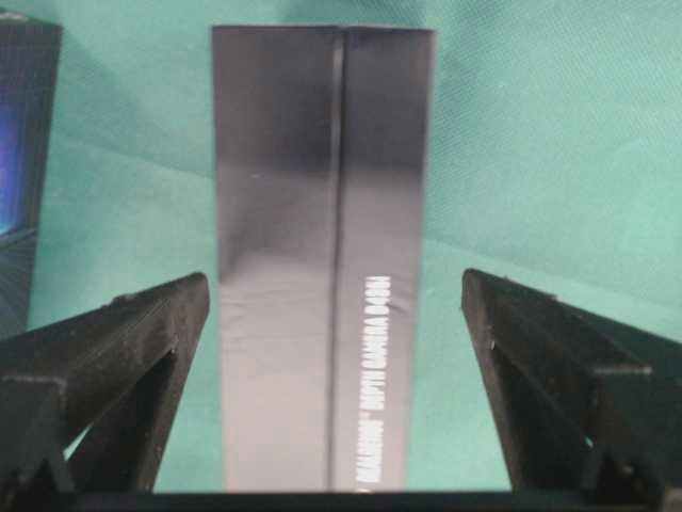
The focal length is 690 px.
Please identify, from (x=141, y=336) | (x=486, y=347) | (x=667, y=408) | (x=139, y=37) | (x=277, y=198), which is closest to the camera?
(x=667, y=408)

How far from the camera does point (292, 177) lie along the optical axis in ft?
0.544

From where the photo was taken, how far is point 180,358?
141 mm

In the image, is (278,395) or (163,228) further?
(163,228)

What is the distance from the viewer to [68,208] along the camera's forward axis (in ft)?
0.872

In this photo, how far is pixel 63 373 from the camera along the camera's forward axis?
0.306ft

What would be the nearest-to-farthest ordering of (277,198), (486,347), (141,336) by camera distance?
(141,336) < (486,347) < (277,198)

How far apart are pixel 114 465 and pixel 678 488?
0.087 m

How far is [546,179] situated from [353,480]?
0.414 feet

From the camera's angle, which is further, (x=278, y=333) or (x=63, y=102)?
(x=63, y=102)

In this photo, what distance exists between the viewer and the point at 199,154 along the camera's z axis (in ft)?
0.835

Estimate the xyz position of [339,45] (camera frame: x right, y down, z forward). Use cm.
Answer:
(0.1, -4.9, 15.5)

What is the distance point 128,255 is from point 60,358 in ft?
0.580

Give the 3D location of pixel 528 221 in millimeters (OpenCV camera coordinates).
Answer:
(69, -16, 250)

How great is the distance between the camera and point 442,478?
0.285 m

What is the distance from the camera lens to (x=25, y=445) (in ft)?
0.266

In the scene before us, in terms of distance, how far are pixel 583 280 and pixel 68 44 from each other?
20.4 centimetres

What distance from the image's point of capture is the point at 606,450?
0.301ft

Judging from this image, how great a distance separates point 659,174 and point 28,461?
22.4 cm

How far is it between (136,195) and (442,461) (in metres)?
0.160

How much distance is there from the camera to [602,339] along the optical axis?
0.105 meters

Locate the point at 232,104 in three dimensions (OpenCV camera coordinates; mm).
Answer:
(-24, -38, 163)

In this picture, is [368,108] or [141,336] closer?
[141,336]
